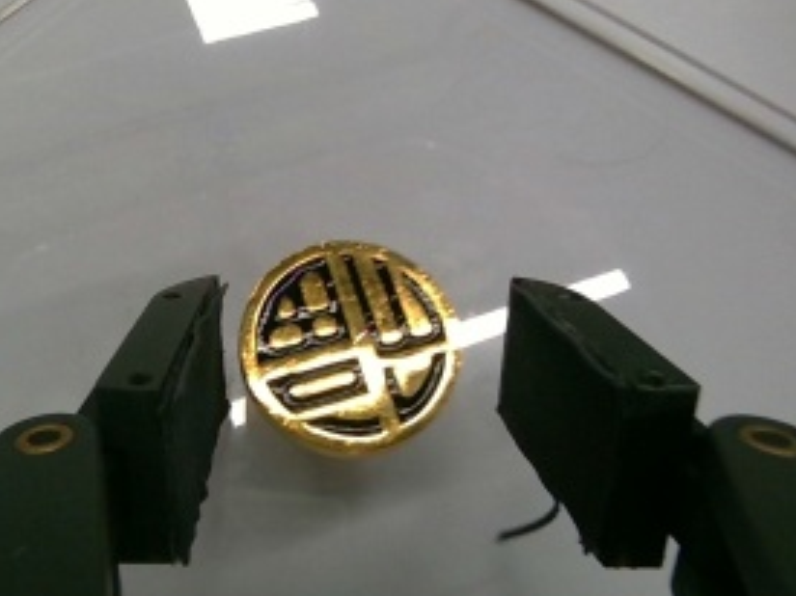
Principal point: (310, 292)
Query: The camera defines the axes x right, y down, z forward. What's the position of the round gold-and-black emblem relative to it in cm?
Result: (0.7, 0.8, 9.3)
Query: so where's the lid relative to the camera? x, y, z please, in cm, axes x right, y down, z forward.
Result: (-5.9, -3.0, 14.5)
